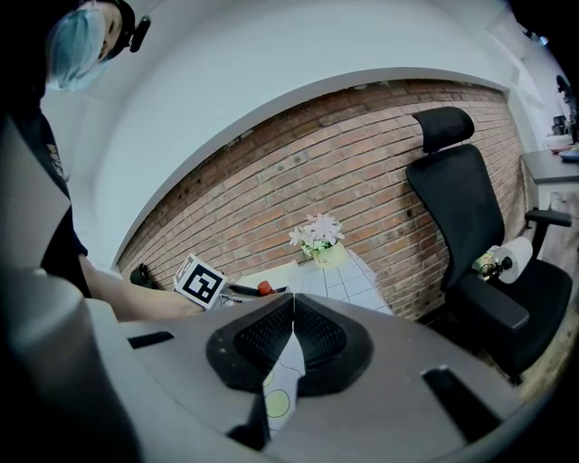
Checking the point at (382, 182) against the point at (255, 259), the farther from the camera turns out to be the point at (255, 259).
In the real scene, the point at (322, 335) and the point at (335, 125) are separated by 0.709 m, point to point.
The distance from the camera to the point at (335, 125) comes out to 0.507 m.
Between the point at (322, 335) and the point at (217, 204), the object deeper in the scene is the point at (217, 204).
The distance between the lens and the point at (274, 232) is 0.644 m.
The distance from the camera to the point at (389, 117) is 0.446 m.
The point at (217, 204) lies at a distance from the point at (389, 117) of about 0.965 m.
